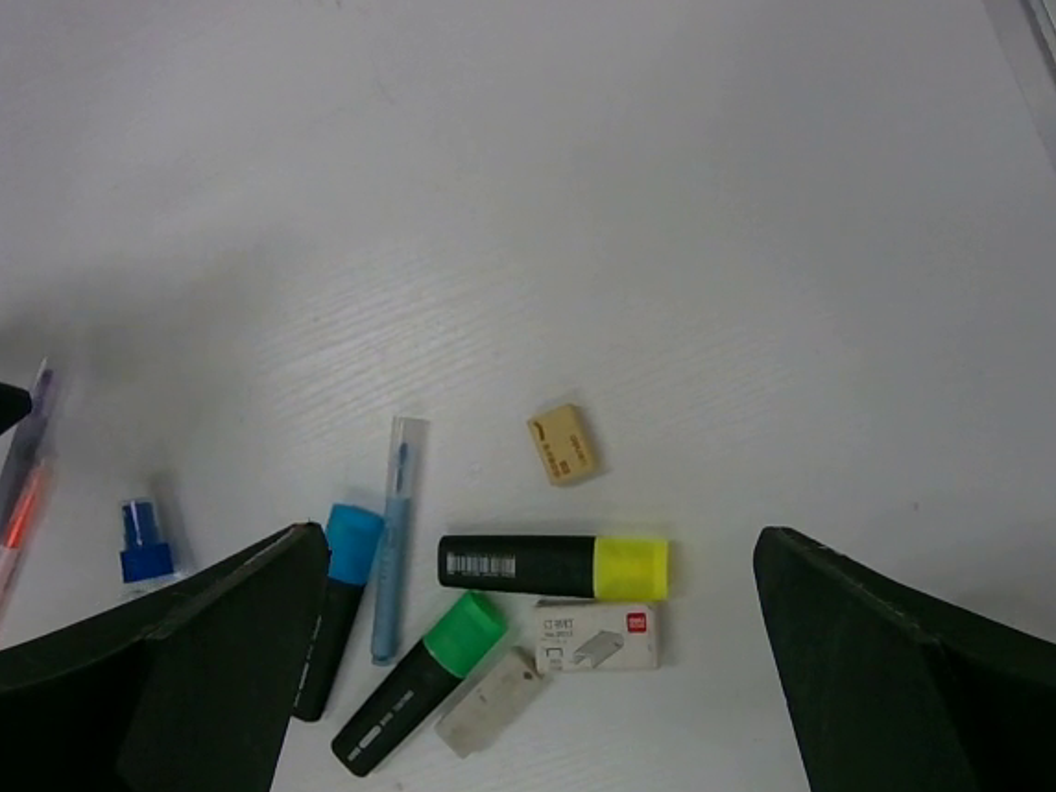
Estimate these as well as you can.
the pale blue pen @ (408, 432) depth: 34.6 centimeters
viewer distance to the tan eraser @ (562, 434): 32.4 centimeters
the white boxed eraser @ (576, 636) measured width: 2.9 centimeters
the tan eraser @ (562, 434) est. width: 2.3 centimeters
